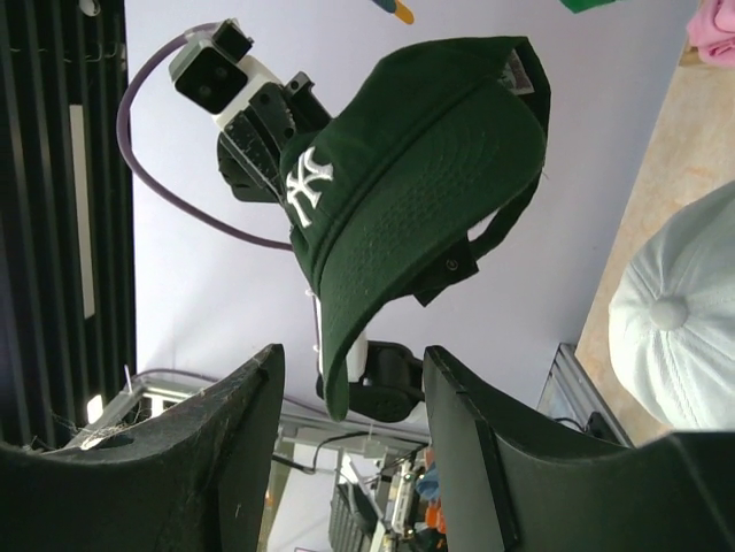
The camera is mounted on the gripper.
1. Determine the left-right offset of the cap seen at (438, 144) from the fingertips. In cm, please.
3.1 cm to the right
2. Measured only along the gripper's pointing direction, how far away from the fingertips is the cap seen at (438, 144), in cm?
6.9 cm
